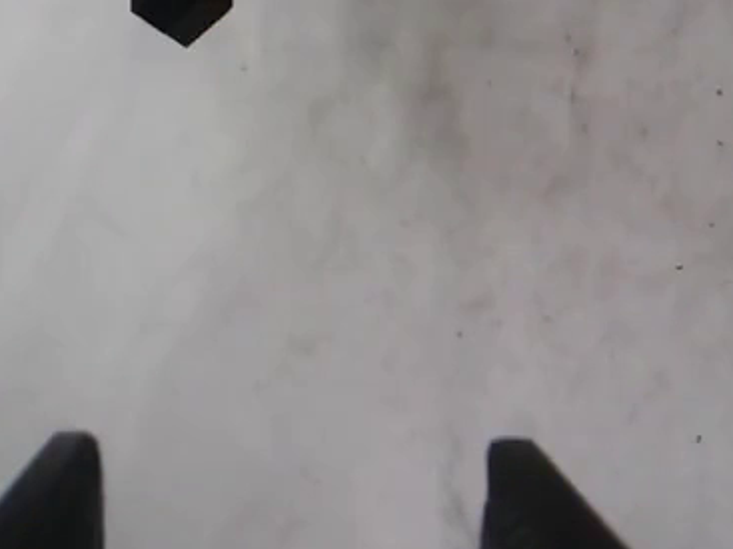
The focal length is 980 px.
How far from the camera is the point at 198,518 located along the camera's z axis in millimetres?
358

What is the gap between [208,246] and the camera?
0.369m

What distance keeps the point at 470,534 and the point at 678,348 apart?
8.6 centimetres

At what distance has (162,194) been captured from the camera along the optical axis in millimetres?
381

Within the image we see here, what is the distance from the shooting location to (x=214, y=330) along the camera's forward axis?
36.4 cm

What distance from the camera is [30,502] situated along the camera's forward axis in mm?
99

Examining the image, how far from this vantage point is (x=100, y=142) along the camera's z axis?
39.7 centimetres

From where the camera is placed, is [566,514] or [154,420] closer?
[566,514]

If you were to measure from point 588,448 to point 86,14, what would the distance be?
0.874ft

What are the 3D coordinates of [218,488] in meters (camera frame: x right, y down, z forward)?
(-0.053, 0.076, 0.356)

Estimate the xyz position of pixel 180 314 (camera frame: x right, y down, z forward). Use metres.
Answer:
(-0.070, 0.015, 0.371)

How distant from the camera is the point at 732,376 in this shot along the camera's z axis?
0.956ft

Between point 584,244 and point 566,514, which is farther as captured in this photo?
point 584,244

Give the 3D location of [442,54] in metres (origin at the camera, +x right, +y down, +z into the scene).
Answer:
(0.026, -0.075, 0.336)

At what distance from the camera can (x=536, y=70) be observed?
0.322 metres

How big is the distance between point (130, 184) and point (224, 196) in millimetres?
46

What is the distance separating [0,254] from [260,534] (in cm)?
16.9

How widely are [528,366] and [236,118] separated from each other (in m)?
0.143

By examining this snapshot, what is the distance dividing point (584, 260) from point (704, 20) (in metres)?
0.081

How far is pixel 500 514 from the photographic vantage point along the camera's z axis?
112 mm
